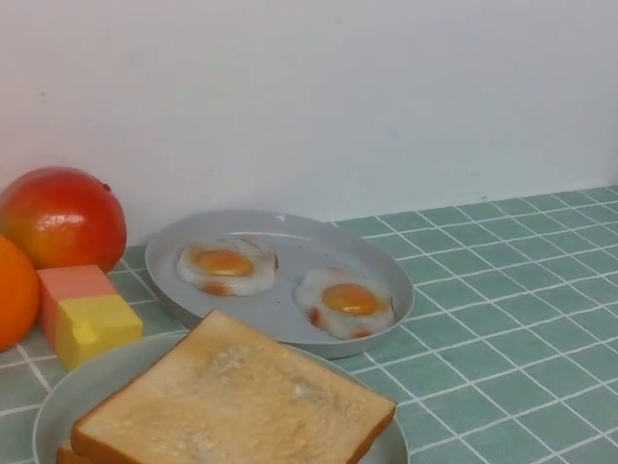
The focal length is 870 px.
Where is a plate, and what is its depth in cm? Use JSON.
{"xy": [312, 244], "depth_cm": 69.5}
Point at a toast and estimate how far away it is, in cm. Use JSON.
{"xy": [226, 442], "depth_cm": 41.5}
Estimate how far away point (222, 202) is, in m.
0.660
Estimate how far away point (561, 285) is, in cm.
79.3
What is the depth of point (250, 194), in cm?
67.2
